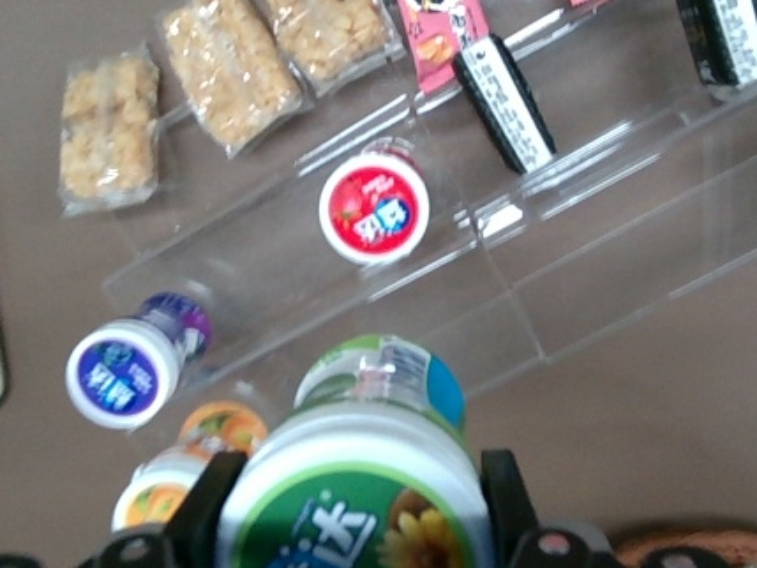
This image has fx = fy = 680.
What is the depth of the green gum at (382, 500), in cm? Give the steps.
Real size ≈ 4.7 cm
Endpoints: (228, 500), (484, 500)
Size in the image = 484 - 228 = 256 px
Depth = focal length * real size / size in the image = 680 * 4.7 / 256 = 12.5 cm
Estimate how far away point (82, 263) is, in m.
0.529
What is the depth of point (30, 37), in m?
0.501
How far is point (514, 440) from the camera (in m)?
0.540
